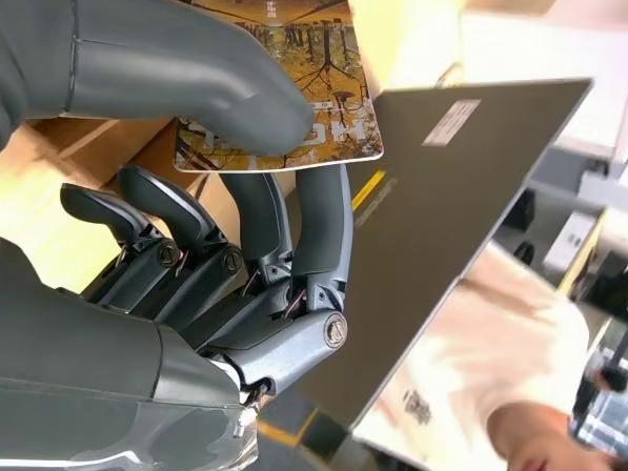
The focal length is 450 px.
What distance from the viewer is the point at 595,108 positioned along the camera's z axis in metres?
0.64

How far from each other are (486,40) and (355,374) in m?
0.56

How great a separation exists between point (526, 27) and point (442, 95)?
208mm

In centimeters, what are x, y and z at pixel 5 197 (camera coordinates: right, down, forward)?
(-22.9, -2.9, 32.8)

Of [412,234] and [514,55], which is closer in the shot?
[412,234]

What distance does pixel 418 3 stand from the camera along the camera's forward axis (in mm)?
587

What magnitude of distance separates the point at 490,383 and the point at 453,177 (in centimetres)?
61.8

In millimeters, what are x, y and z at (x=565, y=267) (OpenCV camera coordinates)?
(1468, 188, 2672)

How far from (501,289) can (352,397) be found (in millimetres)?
711

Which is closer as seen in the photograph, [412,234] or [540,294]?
[412,234]

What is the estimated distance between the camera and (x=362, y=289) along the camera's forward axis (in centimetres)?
37.8

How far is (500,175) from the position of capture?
0.38 m

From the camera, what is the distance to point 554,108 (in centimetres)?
40.4

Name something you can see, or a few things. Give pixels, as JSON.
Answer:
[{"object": "room key", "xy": [288, 74]}]

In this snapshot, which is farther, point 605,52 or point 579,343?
point 579,343

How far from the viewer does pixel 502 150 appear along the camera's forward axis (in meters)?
0.40

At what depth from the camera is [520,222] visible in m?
3.03

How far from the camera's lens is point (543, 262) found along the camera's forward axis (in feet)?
9.03
